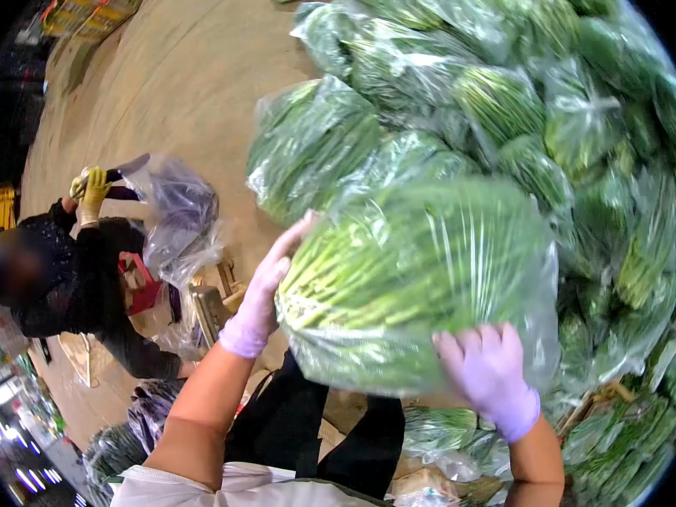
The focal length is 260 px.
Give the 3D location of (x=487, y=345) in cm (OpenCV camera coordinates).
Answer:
(13.0, 7.8, 18.8)

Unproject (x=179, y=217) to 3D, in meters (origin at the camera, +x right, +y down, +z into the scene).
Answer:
(-0.541, -0.126, 0.764)

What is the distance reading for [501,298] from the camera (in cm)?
25.1

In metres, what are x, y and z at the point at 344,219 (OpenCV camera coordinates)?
(0.006, -0.030, 0.222)

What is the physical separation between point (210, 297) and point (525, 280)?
26.38 inches

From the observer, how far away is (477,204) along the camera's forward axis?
293 millimetres

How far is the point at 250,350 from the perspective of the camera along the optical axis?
11.06 inches

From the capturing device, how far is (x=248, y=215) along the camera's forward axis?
96.3 cm

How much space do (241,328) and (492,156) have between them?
63.5 centimetres

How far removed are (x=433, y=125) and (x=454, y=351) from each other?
0.647m

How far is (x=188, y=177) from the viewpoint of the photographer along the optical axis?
84.0 cm

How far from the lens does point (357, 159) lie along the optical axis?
0.631m

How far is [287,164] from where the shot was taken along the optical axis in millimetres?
615

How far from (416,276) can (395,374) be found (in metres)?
0.098

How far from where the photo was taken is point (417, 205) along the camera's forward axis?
26.8 centimetres

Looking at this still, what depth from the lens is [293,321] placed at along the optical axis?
22.8 cm
